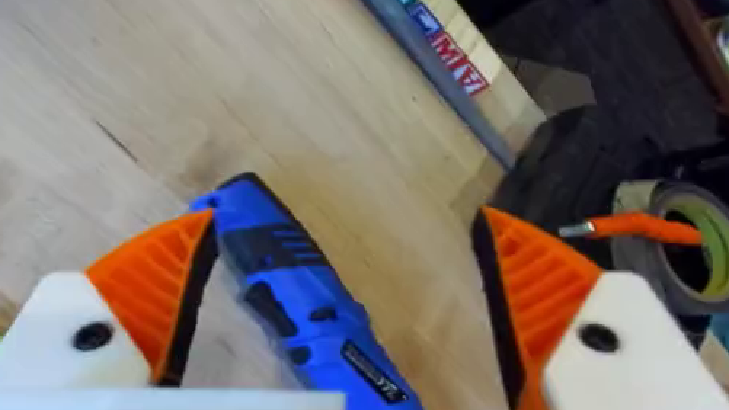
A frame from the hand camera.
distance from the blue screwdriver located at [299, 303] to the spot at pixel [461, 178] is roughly 20.2 cm
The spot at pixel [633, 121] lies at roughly 233.2 cm from the camera.
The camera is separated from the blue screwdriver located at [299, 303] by 28.3 cm.
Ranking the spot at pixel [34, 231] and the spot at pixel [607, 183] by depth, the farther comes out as the spot at pixel [607, 183].
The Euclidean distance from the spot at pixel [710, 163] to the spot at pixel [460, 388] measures 239.1 cm.
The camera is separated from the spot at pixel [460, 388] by 38.7 cm.
